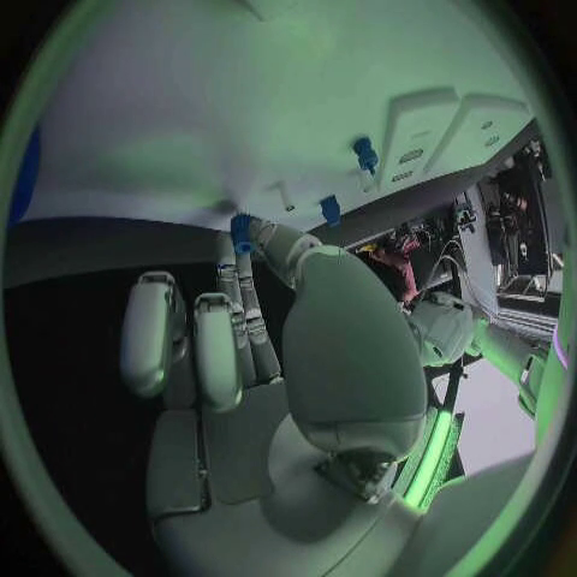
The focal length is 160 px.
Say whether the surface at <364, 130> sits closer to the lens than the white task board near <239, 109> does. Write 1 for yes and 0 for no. 0
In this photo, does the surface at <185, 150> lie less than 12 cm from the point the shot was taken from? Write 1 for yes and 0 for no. 1
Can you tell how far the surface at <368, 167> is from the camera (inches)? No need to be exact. 4 in
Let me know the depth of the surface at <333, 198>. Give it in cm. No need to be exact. 17 cm
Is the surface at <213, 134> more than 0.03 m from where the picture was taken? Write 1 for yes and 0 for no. 1
